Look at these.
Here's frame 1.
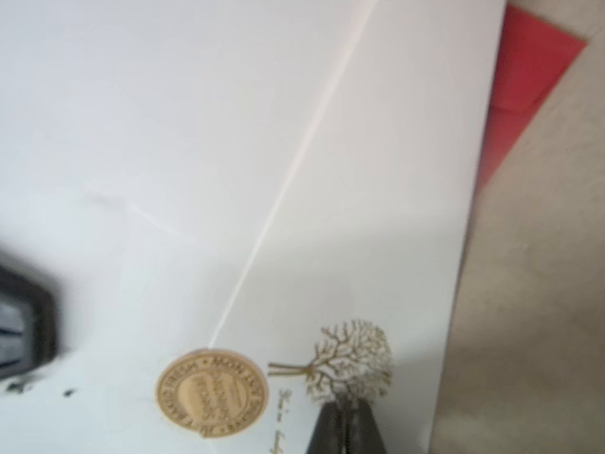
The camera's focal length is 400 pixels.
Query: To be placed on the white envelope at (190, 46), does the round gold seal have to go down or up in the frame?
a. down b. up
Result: b. up
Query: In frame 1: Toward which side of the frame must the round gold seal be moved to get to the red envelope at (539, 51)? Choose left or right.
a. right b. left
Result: a. right
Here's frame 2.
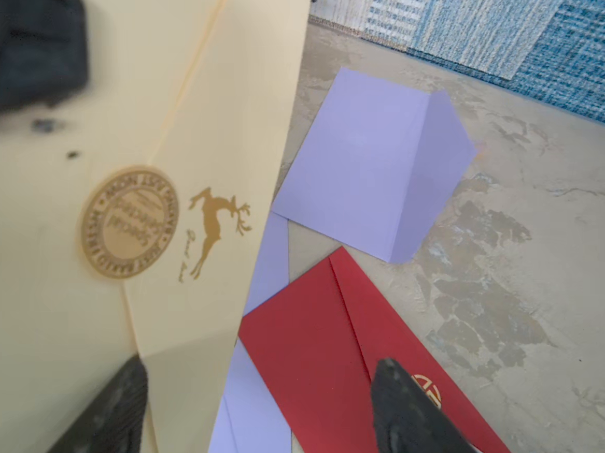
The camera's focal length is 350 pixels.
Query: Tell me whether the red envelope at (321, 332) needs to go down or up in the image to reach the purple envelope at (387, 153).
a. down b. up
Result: b. up
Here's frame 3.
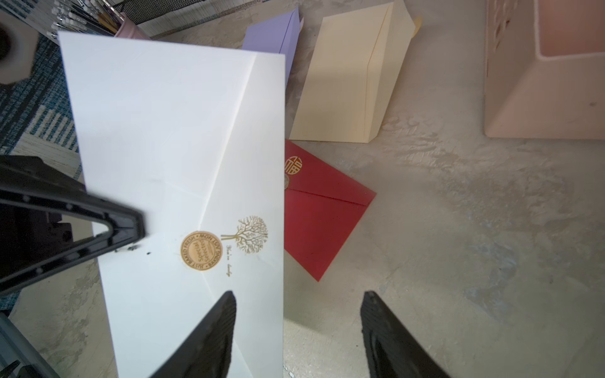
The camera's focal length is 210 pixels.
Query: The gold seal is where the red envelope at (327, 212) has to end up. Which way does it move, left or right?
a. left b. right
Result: a. left
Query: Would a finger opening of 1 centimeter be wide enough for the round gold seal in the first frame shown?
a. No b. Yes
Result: a. No
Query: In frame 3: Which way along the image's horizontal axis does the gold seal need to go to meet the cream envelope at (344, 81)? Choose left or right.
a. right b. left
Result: a. right
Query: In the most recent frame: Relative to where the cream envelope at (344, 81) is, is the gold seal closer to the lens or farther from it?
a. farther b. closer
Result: b. closer
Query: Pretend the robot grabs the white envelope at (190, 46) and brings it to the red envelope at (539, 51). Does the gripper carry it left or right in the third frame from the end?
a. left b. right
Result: b. right
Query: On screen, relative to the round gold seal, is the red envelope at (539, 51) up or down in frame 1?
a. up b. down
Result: a. up
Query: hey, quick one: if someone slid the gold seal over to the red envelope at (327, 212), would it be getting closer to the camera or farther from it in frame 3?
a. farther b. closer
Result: a. farther
